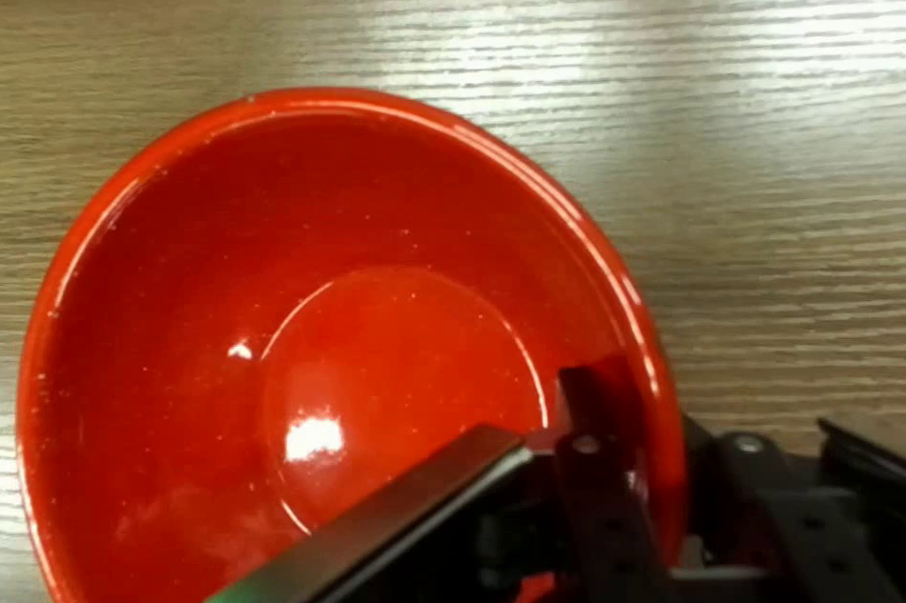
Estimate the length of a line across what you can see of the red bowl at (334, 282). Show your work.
Actual span ~ 13.7 cm
Opposite edges: (18, 445), (631, 280)
Span in the image = sqrt((631 - 18)**2 + (445 - 280)**2) = 635 px
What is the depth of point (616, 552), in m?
0.092
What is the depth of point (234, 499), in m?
0.196
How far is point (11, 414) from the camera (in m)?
0.244
